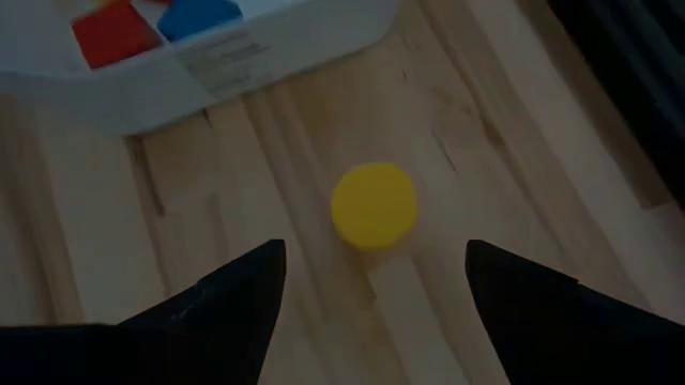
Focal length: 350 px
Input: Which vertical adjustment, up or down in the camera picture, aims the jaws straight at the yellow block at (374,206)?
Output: up
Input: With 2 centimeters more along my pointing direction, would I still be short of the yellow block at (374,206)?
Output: No
